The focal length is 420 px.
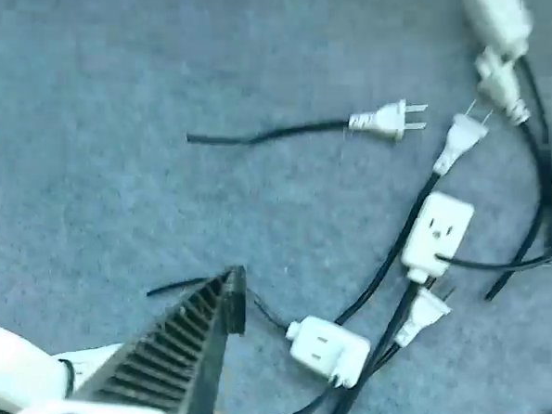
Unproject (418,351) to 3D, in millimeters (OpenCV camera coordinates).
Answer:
(97, 98, 285)

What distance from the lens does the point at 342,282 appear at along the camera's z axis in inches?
11.90

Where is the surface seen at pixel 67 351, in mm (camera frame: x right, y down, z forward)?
(-173, 120, 351)

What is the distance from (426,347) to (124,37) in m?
0.347

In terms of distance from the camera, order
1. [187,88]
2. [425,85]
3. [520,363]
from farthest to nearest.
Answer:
1. [187,88]
2. [425,85]
3. [520,363]

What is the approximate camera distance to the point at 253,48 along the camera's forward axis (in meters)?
0.334

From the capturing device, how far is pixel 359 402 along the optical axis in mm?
291

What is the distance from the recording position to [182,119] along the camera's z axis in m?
0.346

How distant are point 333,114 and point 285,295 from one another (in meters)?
0.140

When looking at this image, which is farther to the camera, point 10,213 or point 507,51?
point 10,213

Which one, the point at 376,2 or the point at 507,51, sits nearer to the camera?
the point at 507,51

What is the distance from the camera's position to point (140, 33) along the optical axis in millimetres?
362

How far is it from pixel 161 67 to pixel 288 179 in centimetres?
14.8

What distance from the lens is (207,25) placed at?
346 millimetres

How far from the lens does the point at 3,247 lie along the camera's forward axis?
378 mm

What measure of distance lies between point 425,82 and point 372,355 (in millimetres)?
196

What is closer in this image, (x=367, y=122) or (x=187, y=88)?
(x=367, y=122)

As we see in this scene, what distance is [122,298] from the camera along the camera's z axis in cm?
34.4

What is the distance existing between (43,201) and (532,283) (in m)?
0.391

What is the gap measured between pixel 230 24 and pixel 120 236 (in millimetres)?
197

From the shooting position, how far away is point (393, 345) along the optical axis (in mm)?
287

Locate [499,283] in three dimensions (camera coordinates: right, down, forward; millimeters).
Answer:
(146, 50, 274)

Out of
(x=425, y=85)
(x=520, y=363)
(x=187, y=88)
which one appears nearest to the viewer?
(x=520, y=363)
